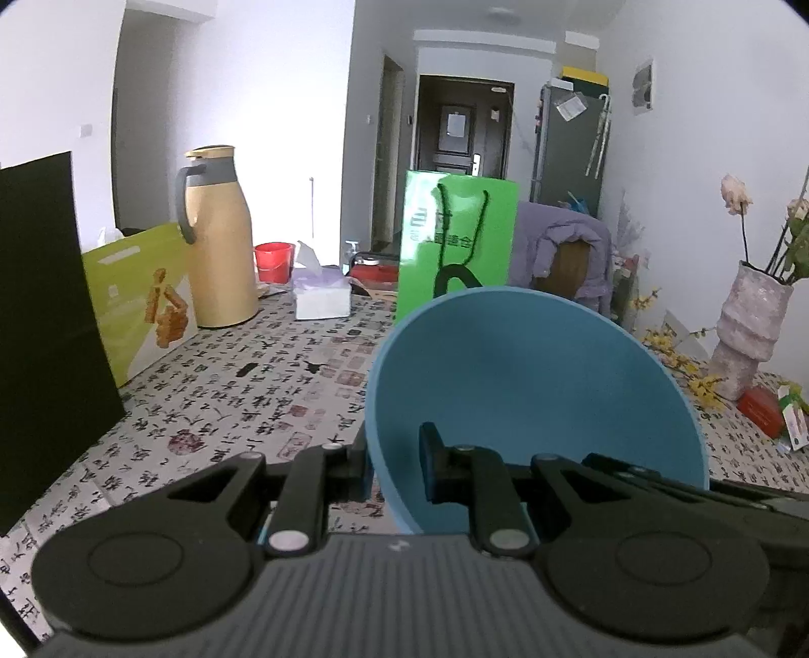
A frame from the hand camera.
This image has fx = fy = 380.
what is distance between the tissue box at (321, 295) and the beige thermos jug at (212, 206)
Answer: 26.2 cm.
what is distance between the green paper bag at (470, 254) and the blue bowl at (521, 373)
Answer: 39.6 cm.
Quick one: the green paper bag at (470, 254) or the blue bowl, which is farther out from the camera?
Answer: The green paper bag.
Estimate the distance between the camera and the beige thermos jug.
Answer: 56.3 cm.
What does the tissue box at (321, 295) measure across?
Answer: 10.6 cm.
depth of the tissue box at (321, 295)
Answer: 69.1 cm.
